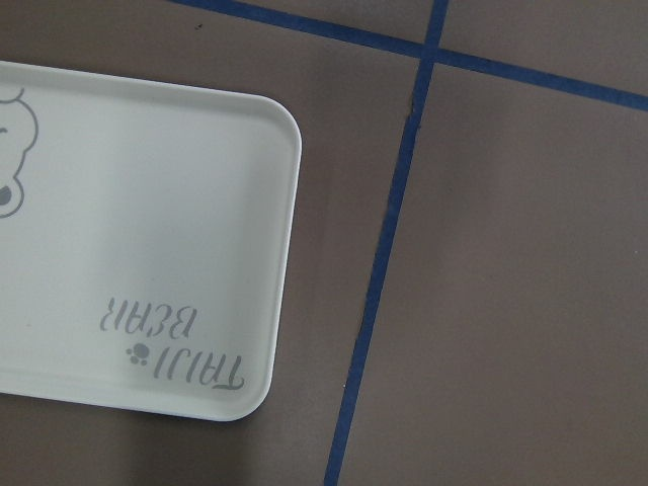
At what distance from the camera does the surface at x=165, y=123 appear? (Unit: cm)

Close to 32.4cm.

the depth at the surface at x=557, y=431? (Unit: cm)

Estimated at 34.0cm.

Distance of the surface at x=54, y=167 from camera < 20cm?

no

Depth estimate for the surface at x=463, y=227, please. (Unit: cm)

Maybe 33.2cm.

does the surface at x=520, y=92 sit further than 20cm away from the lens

yes

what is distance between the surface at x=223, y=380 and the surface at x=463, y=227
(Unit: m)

They're about 0.202m apart.

